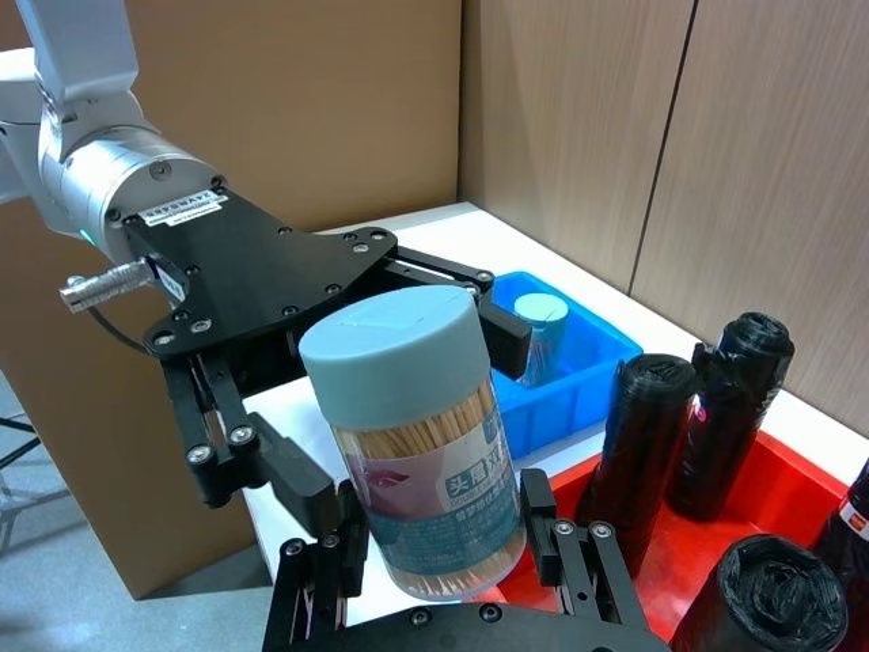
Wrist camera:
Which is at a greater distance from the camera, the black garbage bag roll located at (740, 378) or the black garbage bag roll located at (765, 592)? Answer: The black garbage bag roll located at (740, 378).
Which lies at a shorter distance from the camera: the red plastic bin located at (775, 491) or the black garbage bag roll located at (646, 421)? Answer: The black garbage bag roll.
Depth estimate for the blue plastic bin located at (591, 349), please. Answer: 50 cm.
